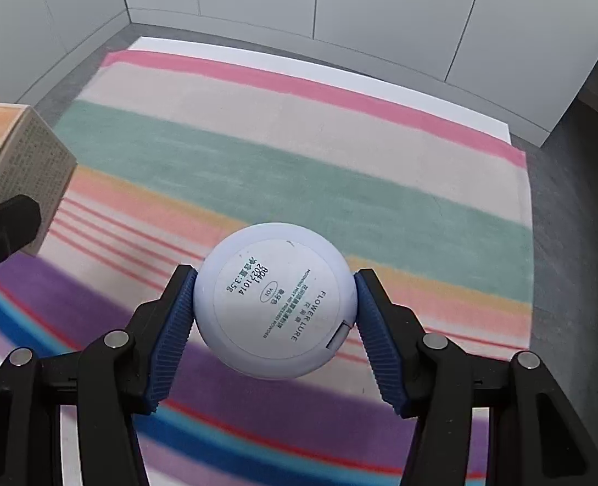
(1) Depth to pixel (x=64, y=251), please.
Solution: 26.0 cm.
(2) distance camera pixel (x=102, y=59)
Solution: 104.7 cm.
(3) What's the depth to pixel (x=214, y=430)?
Solution: 21.6 cm.
(4) From the viewpoint of this shot, is pixel (x=79, y=291) under 50 cm away?
Solution: Yes.
